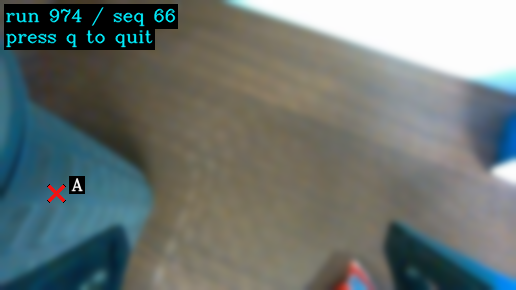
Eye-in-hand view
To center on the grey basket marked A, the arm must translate left.
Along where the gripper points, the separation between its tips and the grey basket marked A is 2.6 inches.
